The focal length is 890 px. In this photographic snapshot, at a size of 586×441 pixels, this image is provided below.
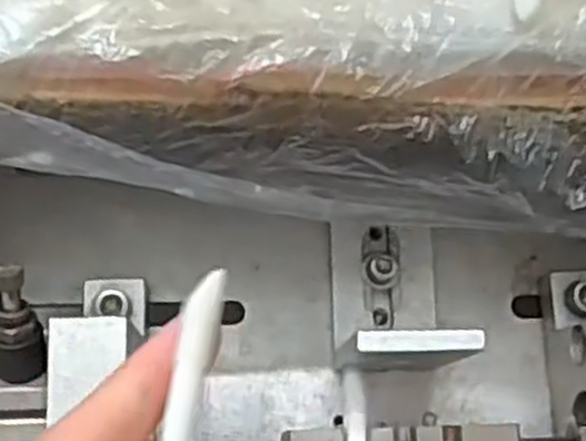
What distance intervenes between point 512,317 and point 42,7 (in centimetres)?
18.7

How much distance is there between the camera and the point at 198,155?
235 mm

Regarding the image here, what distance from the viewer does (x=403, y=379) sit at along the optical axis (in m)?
0.30

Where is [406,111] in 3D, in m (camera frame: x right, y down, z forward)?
(0.028, -0.027, 0.222)

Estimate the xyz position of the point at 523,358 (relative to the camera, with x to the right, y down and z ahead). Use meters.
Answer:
(0.079, 0.047, 0.309)

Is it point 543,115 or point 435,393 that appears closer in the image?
point 543,115

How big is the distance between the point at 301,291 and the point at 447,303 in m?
0.05

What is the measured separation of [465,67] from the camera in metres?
0.22

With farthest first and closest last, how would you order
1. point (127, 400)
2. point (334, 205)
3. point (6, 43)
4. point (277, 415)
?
point (277, 415)
point (334, 205)
point (6, 43)
point (127, 400)

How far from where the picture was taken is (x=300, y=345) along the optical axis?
0.996 ft

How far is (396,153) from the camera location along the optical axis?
228 mm

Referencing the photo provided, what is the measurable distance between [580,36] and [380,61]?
52 mm

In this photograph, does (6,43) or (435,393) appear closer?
(6,43)

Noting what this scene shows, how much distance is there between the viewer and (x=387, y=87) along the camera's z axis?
218 millimetres

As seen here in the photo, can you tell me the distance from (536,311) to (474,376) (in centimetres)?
3.3

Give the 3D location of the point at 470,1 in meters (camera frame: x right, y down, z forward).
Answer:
(0.046, -0.056, 0.232)

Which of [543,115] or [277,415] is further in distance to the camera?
[277,415]

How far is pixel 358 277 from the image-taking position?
12.03 inches

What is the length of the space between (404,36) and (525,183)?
4.9 cm

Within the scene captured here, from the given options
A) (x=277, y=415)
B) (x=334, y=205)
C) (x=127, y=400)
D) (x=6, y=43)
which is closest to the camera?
(x=127, y=400)

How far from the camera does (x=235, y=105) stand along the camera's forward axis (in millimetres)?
223

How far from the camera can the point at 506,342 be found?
31.0cm

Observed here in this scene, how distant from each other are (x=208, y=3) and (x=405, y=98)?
0.06 m
